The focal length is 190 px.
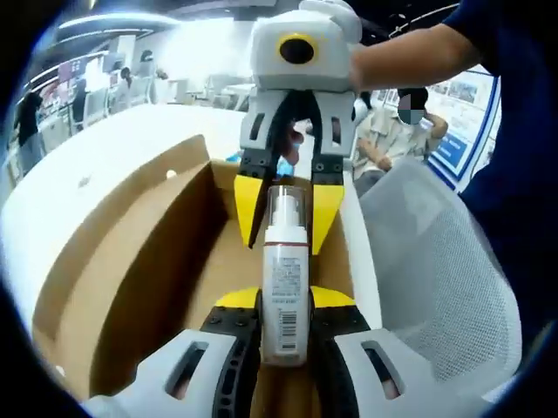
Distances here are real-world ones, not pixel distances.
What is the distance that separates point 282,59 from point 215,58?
5140 millimetres

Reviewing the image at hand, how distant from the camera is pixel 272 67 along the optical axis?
10.7 centimetres

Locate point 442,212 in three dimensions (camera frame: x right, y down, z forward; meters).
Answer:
(0.258, 0.009, 0.222)

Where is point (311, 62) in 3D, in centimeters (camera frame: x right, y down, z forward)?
(1.8, -10.2, 9.9)

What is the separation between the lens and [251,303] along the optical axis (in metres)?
0.09

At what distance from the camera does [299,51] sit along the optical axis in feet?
0.29

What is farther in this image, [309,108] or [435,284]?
[435,284]

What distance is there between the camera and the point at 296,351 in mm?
76

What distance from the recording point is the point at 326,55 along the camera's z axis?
93 mm

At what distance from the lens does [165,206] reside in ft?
0.44

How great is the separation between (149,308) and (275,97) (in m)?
0.20

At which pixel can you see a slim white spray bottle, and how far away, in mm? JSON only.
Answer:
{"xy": [285, 279], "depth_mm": 93}

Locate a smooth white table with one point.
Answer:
(105, 148)

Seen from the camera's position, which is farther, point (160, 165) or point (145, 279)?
point (160, 165)

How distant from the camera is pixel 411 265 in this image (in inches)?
9.13

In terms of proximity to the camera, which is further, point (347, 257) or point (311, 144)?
point (311, 144)

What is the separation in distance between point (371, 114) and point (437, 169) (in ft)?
3.25

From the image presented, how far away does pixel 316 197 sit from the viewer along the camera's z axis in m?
0.12

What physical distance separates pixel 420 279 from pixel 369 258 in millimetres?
96
